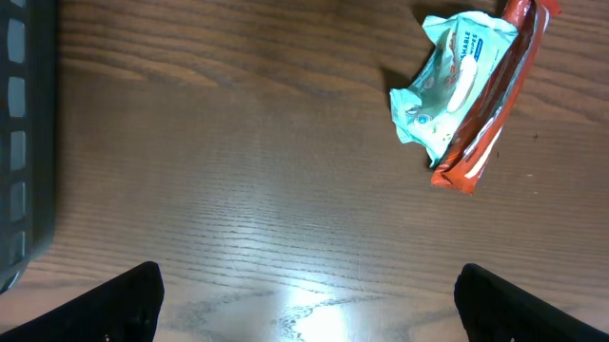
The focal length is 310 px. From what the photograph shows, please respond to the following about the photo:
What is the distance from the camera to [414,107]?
0.787 ft

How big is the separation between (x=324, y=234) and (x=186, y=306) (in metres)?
0.146

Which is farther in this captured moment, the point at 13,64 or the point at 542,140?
the point at 542,140

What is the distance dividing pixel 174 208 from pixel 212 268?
0.065 m

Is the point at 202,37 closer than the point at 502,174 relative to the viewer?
Yes

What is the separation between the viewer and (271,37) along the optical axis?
262 mm

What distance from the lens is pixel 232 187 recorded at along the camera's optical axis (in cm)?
27.7

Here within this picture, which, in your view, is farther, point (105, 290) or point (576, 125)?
point (576, 125)

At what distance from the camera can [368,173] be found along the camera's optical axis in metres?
0.280

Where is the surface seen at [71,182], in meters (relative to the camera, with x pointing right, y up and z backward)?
(-0.208, -0.010, -0.270)

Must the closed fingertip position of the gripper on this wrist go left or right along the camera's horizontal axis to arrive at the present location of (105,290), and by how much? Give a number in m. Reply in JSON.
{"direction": "left", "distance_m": 0.048}

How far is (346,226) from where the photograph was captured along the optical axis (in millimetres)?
285

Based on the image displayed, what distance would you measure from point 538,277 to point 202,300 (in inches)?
12.84

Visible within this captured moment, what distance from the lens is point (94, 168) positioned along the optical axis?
0.270m

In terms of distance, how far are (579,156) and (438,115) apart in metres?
0.165

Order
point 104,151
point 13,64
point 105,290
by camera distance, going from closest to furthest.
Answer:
point 105,290
point 13,64
point 104,151

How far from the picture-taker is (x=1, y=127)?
0.680 ft

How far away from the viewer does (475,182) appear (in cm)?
26.7

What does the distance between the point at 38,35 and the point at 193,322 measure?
0.898ft

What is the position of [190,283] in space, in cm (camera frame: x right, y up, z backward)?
(-10.8, -10.4, -28.6)

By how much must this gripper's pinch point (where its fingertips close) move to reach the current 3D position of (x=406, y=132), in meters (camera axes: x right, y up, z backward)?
(0.081, 0.065, -0.153)

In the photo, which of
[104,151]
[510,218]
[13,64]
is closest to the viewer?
[13,64]

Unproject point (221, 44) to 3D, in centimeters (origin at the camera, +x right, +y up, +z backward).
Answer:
(-7.3, 10.8, -26.1)

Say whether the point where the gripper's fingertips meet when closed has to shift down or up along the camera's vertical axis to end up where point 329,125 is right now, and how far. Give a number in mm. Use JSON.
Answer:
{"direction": "up", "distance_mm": 74}

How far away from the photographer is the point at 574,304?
30.5 centimetres

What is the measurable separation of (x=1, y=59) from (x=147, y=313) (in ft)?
0.739

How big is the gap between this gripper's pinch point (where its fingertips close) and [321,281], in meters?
0.209
